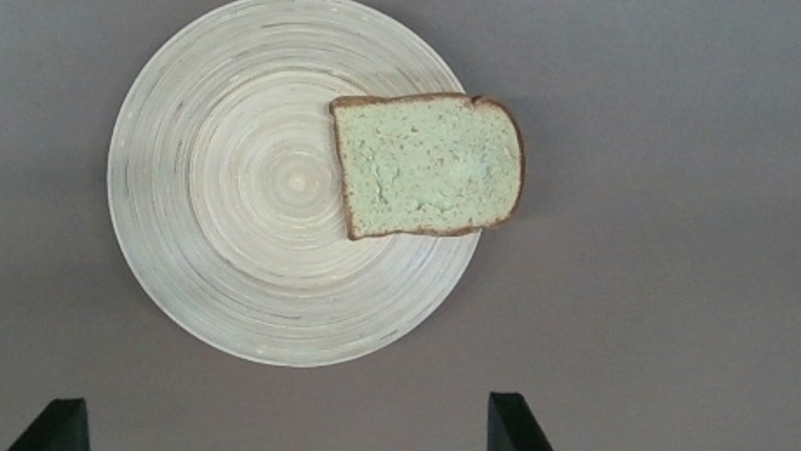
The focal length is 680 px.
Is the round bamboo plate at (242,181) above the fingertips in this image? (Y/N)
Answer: Y.
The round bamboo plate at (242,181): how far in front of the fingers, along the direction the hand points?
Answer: Approximately 39.9 cm.
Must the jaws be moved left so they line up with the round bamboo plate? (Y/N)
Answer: Y.
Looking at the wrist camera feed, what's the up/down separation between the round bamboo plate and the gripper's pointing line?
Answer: 0.4 cm up.
